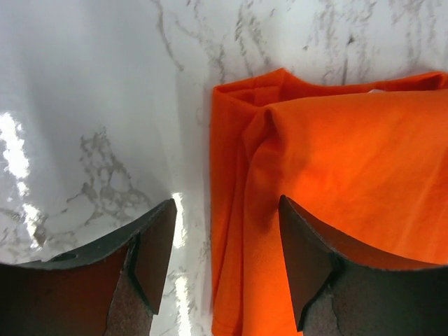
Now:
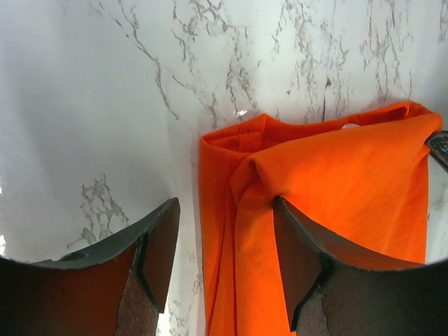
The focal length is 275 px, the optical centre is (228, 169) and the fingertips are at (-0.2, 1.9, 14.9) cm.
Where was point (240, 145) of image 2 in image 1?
[256, 99]
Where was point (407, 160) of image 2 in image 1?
[439, 136]
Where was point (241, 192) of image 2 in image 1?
[254, 148]
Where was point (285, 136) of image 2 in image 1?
[303, 94]
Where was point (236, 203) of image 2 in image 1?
[249, 159]
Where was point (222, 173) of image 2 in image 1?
[236, 125]
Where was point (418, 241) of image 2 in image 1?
[445, 228]
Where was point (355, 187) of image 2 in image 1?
[378, 156]
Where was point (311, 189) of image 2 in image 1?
[329, 154]
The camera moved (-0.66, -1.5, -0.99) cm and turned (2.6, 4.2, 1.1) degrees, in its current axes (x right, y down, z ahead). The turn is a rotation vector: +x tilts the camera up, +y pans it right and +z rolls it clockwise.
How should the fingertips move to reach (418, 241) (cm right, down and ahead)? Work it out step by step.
In image 1: (445, 228)
Lens distortion: small
Without the rotation = (445, 228) rotated by (-2.6, -4.2, -1.1) degrees = (417, 234)
Parallax in y = 234 - 241 = -7 px, too small to triangulate
Depth ≈ 27.7 cm
Right of the camera ≈ 19.5 cm
Down from the camera ≈ 7.4 cm
From the fingertips = (right, down, depth) - fingertips = (19.5, 7.4, 27.7) - (-0.2, 1.9, 14.9) = (19.7, 5.5, 12.8) cm
Would closing now pinch that exact spot? no
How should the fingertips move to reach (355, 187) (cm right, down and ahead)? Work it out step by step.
In image 1: (378, 156)
Lens distortion: small
Without the rotation = (378, 156) rotated by (-2.6, -4.2, -1.1) degrees = (352, 166)
Parallax in y = 166 - 187 = -21 px
Pixels from centre = 166 - 169 = -3 px
Depth = (focal length · move down - pixels from centre · move ahead) / parallax = (275 · (-1.5) - (-3) · (-0.99)) / (-21) = (-412.5 - 2.97) / (-21) = -415.47 / (-21) = 19.8 cm
Right of the camera ≈ 9.3 cm
Down from the camera ≈ 1.3 cm
From the fingertips = (right, down, depth) - fingertips = (9.3, 1.3, 19.8) - (-0.2, 1.9, 14.9) = (9.5, -0.6, 4.9) cm
Would closing now pinch that exact spot? no
